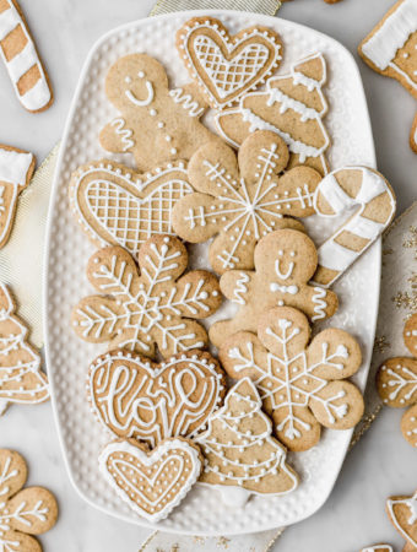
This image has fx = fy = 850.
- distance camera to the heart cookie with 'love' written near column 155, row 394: 21.8 in.
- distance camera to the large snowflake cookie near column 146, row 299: 21.7 in.
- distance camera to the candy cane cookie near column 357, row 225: 20.9 in.
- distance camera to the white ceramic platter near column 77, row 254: 22.3 in.
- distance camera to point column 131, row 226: 21.8 in.
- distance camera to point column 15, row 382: 23.7 in.
